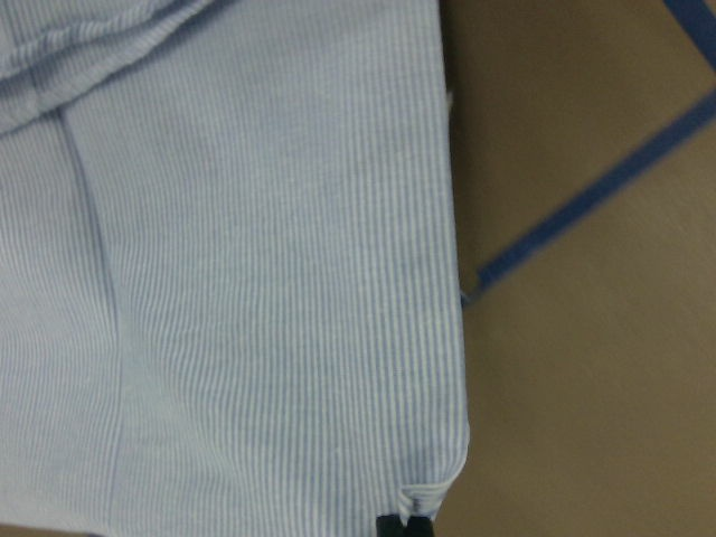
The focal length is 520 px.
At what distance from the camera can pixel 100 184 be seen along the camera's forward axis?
0.233 m

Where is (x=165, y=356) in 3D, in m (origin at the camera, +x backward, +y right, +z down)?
(-0.220, -0.083, 0.038)

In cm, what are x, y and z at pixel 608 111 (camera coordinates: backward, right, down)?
(-19.7, 9.5, -5.9)

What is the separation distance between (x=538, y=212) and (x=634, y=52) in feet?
0.220

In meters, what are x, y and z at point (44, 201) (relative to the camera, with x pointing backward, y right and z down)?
(-0.239, -0.146, -0.030)

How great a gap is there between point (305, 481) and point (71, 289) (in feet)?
0.488

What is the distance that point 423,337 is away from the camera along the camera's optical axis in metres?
0.172

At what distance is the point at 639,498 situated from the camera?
0.839 ft

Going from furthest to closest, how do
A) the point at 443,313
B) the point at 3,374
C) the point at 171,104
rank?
1. the point at 3,374
2. the point at 171,104
3. the point at 443,313

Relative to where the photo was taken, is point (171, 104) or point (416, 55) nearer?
point (416, 55)

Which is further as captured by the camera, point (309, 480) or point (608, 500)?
point (608, 500)

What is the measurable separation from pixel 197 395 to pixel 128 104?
127 mm

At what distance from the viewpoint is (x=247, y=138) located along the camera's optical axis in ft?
0.696

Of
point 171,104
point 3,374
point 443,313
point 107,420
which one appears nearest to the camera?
point 443,313

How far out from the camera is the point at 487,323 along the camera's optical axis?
9.16 inches

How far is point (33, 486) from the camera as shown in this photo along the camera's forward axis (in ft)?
0.838

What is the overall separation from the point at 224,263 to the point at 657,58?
184mm

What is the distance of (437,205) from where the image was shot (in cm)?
17.8

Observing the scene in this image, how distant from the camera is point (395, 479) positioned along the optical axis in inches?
6.56

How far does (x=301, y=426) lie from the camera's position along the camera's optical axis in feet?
0.612

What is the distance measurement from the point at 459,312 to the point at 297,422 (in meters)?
0.071

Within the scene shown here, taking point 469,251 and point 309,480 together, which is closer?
point 309,480

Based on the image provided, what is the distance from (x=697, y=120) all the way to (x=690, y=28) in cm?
3.3
